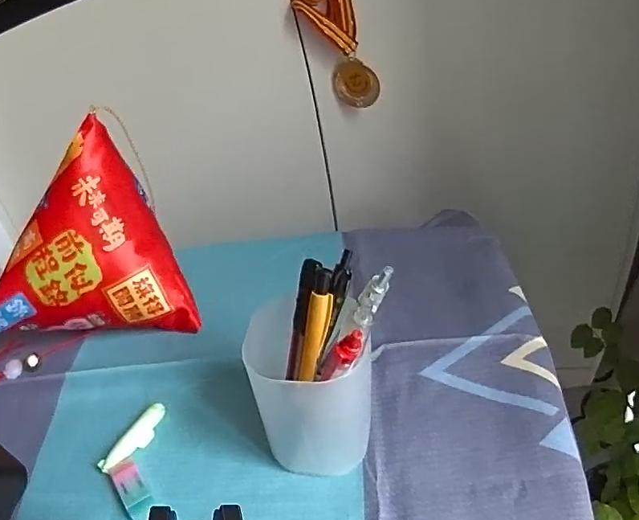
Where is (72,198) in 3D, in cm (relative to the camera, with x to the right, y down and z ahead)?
(-19.6, -5.9, 36.9)

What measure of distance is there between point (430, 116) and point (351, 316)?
503mm

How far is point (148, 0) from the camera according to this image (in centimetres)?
55.1

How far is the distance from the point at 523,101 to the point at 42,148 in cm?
69.0

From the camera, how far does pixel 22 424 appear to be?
13.57 inches

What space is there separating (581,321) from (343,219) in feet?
1.645

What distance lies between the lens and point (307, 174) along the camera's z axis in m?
0.706

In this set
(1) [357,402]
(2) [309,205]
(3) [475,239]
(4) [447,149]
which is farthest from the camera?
(2) [309,205]

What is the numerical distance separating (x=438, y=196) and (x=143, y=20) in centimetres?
46.7

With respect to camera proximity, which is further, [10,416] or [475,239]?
[475,239]

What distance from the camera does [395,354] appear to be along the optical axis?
1.223 feet

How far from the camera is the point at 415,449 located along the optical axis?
304 millimetres

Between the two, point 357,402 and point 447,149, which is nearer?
point 357,402

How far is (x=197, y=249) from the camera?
1.752 feet

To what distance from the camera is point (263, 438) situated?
32.1 centimetres

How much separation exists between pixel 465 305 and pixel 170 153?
0.463m

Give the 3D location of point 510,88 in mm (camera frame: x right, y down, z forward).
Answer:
(272, -247, 626)

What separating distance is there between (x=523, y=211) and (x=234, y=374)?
558mm

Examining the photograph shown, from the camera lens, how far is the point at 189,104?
0.638 meters

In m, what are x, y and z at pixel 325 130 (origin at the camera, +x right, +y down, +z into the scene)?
(0.015, -0.178, 0.668)

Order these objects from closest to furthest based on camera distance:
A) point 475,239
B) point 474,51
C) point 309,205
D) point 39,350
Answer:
point 39,350 → point 475,239 → point 474,51 → point 309,205

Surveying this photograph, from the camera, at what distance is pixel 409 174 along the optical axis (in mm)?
706

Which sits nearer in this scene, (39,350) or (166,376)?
(166,376)
